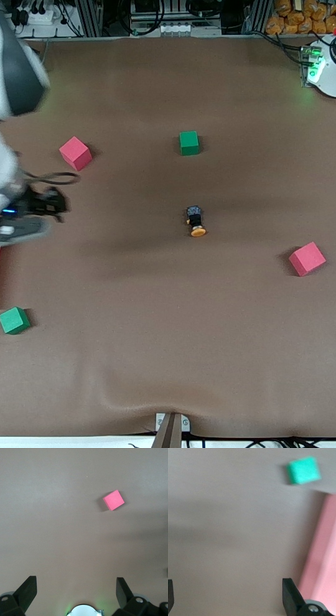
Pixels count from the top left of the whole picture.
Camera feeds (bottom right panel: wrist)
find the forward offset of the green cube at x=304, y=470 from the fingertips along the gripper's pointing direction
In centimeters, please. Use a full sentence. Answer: The axial distance from the jaws to the green cube at x=304, y=470 is 24.5cm.
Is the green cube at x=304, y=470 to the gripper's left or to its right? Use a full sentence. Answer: Relative to the end effector, the green cube at x=304, y=470 falls on the right.
